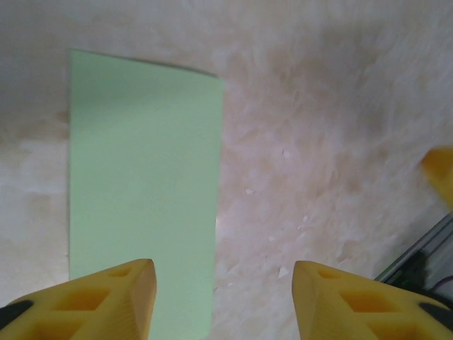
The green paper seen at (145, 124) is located 117 mm from the end effector's fingertips.
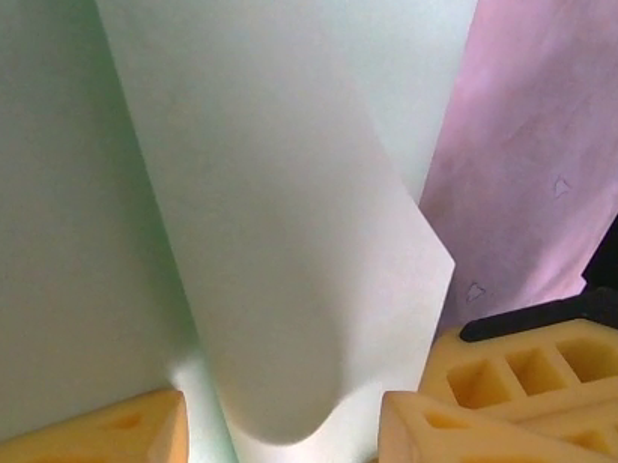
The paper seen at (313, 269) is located 26 mm from the end effector's fingertips.
